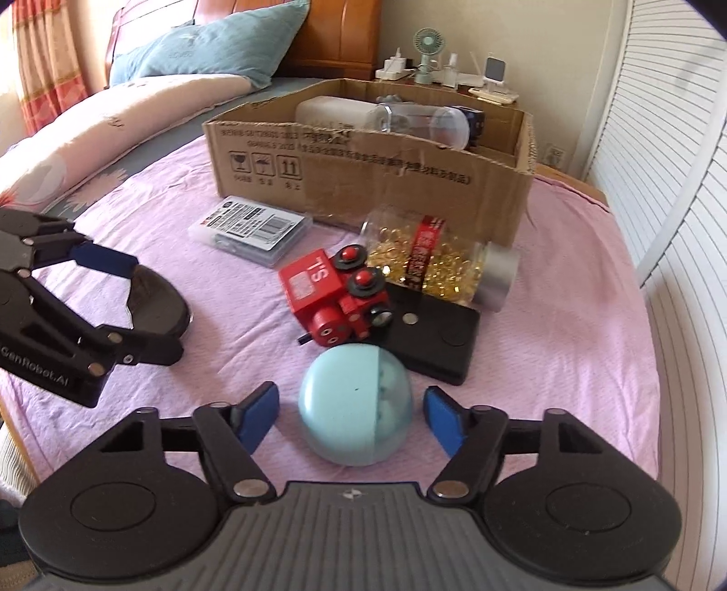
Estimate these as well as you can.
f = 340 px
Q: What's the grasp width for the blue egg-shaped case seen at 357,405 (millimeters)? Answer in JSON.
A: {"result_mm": 45}
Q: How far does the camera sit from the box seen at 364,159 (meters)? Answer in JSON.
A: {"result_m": 0.203}
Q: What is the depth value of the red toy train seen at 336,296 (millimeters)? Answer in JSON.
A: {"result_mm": 167}
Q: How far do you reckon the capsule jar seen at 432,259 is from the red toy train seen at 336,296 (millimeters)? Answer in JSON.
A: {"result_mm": 59}
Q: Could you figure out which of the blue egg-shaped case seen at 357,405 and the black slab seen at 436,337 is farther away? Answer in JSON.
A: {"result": "black slab"}
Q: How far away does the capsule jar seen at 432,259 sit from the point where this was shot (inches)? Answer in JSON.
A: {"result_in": 7.2}
